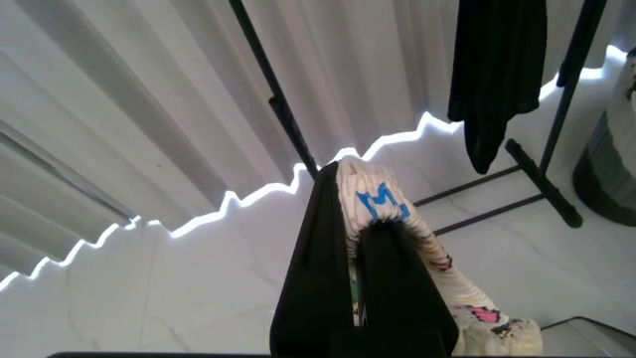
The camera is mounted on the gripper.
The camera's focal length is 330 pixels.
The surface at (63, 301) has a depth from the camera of 147 cm.
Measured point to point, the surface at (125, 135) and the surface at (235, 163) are 44 cm apart.
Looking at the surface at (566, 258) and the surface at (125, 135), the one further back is the surface at (125, 135).
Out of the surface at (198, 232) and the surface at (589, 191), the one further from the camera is the surface at (198, 232).
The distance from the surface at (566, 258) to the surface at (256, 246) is 111 cm.
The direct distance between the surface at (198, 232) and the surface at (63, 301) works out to 69 cm.
